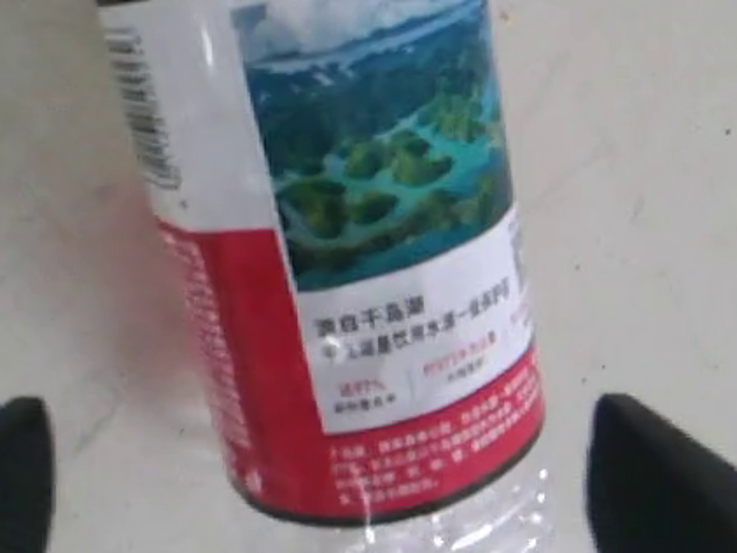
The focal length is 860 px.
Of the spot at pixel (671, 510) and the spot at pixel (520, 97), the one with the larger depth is the spot at pixel (520, 97).
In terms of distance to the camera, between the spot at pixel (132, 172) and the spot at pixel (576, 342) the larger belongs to the spot at pixel (576, 342).
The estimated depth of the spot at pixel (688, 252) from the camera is 262 millimeters.
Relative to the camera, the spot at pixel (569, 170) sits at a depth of 231 millimeters.
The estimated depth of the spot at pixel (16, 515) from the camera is 87 millimeters.
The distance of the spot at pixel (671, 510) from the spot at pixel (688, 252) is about 186 millimeters.
